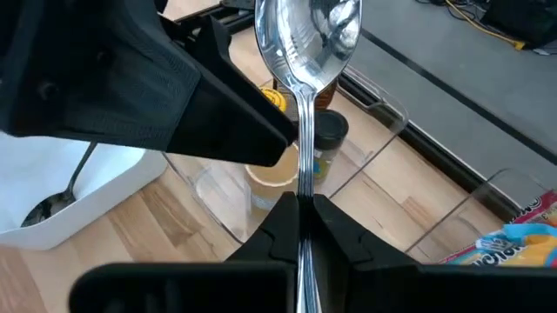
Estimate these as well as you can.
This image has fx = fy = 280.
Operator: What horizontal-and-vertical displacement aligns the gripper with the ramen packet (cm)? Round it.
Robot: right: 22 cm, then down: 11 cm
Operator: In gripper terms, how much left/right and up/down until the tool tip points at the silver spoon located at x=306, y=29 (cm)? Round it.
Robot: right: 0 cm, then up: 6 cm
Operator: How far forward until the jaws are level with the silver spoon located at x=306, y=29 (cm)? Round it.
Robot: 2 cm
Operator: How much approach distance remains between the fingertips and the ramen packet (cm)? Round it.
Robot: 12 cm
